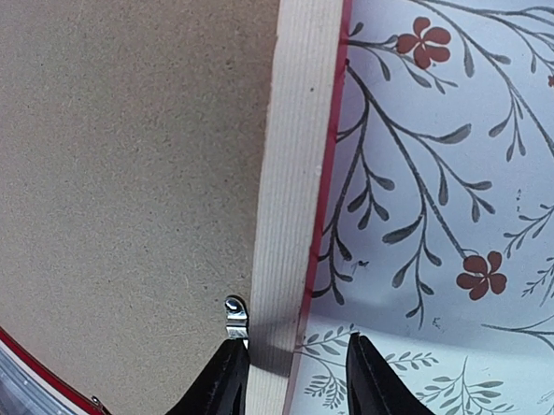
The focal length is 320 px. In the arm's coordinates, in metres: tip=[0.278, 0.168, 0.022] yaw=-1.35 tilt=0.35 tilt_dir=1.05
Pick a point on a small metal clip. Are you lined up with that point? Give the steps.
Small metal clip: pixel (236, 312)
Where the gripper would land: (303, 333)
Error right in the image ≈ -0.027 m
Error up in the image ≈ 0.002 m
Image right, in the arm's axes = (cos(yaw), sin(yaw)) = (cos(-1.35), sin(-1.35)) = (0.219, -0.976)
Image up, in the arm's axes = (-sin(yaw), cos(yaw)) = (0.976, 0.219)
Move = error right × image right + error up × image up = -0.027 × (0.219, -0.976) + 0.002 × (0.976, 0.219) = (-0.004, 0.027) m
Target = tip + move = (0.278, 0.168) + (-0.004, 0.027) = (0.274, 0.195) m
Length of the move = √((-0.004)² + 0.027²) = 0.027 m
Lined up (within 0.02 m)? 0.027 ≥ 0.02, so no
